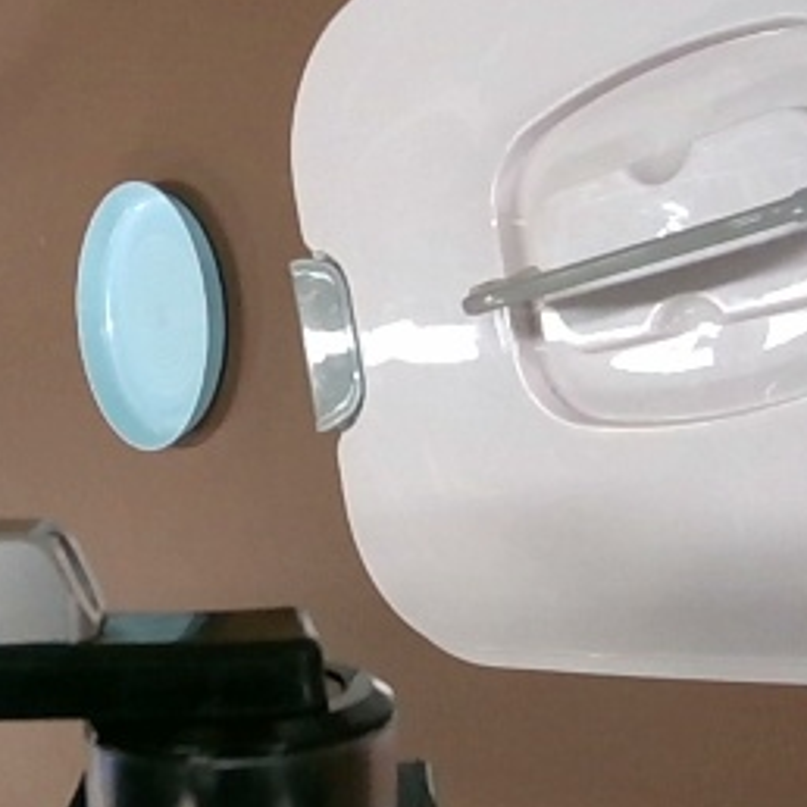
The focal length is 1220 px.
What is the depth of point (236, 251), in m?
0.77
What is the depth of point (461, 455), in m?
0.40
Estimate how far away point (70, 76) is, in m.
0.93
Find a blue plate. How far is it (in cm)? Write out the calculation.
Location: (151, 289)
Endpoints: (150, 186), (150, 448)
Size in the image = 448 - 186 = 262 px
Real size ≈ 18.3 cm
Distance = focal length × real size / size in the image = 1220 × 18.3 / 262 = 85.2 cm
